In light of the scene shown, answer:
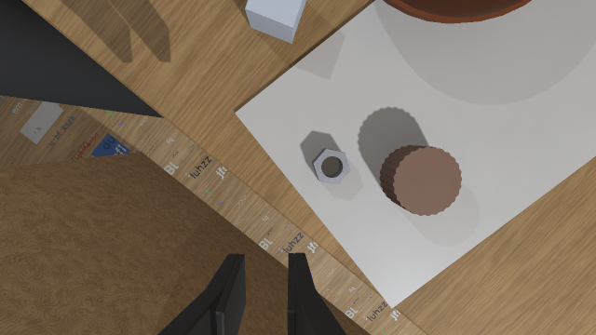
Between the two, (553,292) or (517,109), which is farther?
(553,292)

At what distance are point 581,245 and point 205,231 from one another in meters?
0.69

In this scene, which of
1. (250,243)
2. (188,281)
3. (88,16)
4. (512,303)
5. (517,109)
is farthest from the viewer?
(250,243)

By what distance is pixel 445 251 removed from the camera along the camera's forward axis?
0.781ft

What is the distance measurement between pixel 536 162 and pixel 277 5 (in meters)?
0.24

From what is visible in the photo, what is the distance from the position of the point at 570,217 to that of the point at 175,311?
510mm

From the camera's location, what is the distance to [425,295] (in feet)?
0.80

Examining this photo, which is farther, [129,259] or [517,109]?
[129,259]

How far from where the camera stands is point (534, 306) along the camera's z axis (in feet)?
0.82

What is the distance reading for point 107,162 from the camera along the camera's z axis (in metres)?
0.65

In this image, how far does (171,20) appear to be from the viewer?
209 millimetres

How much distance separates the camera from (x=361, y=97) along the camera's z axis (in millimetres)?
219

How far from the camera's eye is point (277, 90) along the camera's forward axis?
0.708ft

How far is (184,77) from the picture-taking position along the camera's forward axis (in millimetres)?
214

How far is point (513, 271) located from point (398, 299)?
0.352 ft

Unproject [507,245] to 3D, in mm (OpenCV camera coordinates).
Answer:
(185, 69, 243)

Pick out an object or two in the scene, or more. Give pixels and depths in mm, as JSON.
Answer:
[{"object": "nut", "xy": [339, 173], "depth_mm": 215}, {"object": "cap", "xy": [421, 179], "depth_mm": 199}, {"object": "block", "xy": [276, 17], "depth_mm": 180}]

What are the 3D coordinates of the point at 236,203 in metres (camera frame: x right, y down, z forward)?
(-0.196, 0.113, 0.872)
